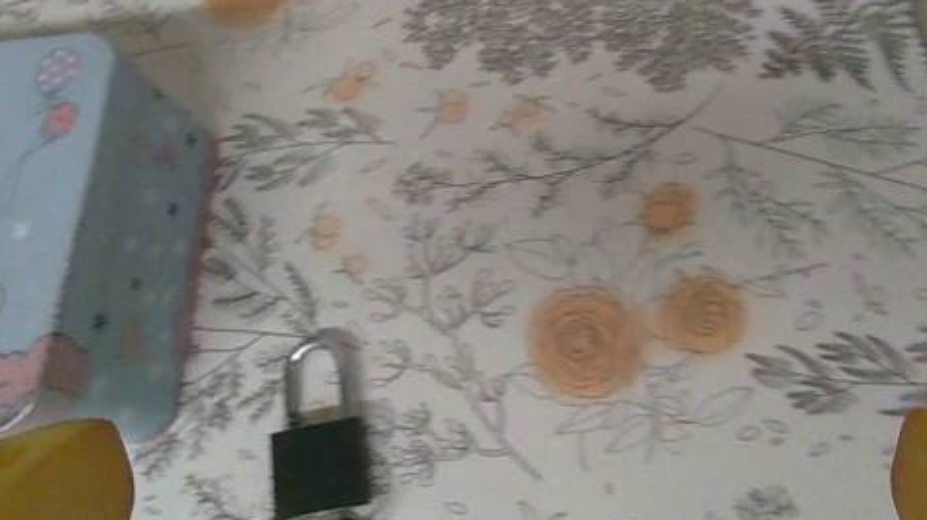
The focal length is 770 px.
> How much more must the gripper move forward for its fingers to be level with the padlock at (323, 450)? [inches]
4.8
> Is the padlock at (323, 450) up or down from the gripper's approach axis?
down
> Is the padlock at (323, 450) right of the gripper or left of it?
left
